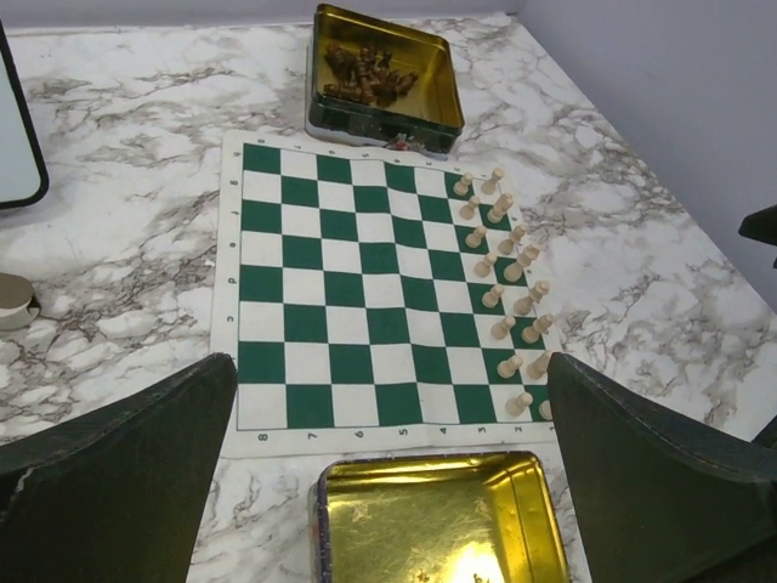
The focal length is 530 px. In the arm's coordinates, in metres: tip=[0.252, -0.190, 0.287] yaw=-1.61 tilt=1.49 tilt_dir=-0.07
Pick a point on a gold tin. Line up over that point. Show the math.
Gold tin: pixel (441, 519)
Spot straight below the gripper: (268, 539)
Offset right in the picture ≈ 0.126 m
Offset up in the picture ≈ 0.021 m
Picture right, in the arm's axes = (cos(yaw), sin(yaw)) = (cos(-1.61), sin(-1.61)) = (-0.039, -0.999)
Picture up, in the arm's axes = (-sin(yaw), cos(yaw)) = (0.999, -0.039)
Move = offset right × picture right + offset up × picture up = 0.126 × (-0.039, -0.999) + 0.021 × (0.999, -0.039) = (0.016, -0.127) m
New position = tip + move = (0.252, -0.190) + (0.016, -0.127) = (0.268, -0.317) m
Length of the move = √(0.016² + (-0.127)²) = 0.128 m
Already lined up (within 0.02 m)? 0.128 ≥ 0.02, so no
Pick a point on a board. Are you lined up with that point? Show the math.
Board: pixel (351, 324)
Spot straight below the gripper: (268, 539)
Offset right in the picture ≈ 0.045 m
Offset up in the picture ≈ 0.178 m
Picture right, in the arm's axes = (cos(yaw), sin(yaw)) = (cos(-1.61), sin(-1.61)) = (-0.039, -0.999)
Picture up, in the arm's axes = (-sin(yaw), cos(yaw)) = (0.999, -0.039)
Move = offset right × picture right + offset up × picture up = 0.045 × (-0.039, -0.999) + 0.178 × (0.999, -0.039) = (0.176, -0.052) m
New position = tip + move = (0.252, -0.190) + (0.176, -0.052) = (0.428, -0.242) m
Length of the move = √(0.176² + (-0.052)²) = 0.184 m
Lined up (within 0.02 m)? 0.184 ≥ 0.02, so no
